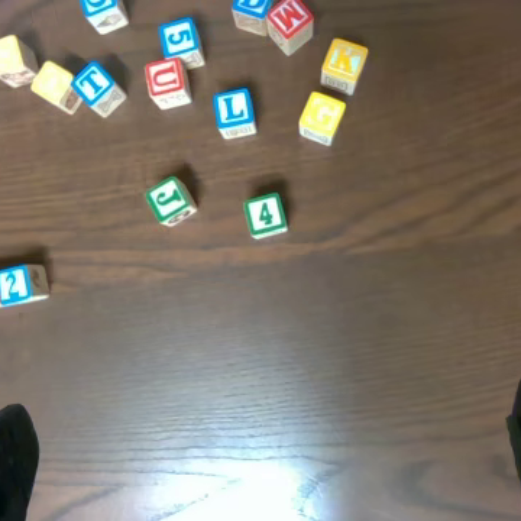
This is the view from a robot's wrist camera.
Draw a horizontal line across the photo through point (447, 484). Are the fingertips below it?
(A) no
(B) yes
A

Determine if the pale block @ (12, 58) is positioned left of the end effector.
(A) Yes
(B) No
A

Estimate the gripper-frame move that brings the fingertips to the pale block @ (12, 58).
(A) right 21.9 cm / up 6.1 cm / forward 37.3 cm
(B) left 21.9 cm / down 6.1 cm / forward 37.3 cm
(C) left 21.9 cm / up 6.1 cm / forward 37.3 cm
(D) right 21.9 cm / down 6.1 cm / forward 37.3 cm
C

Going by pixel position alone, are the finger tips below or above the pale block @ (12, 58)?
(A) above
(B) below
B

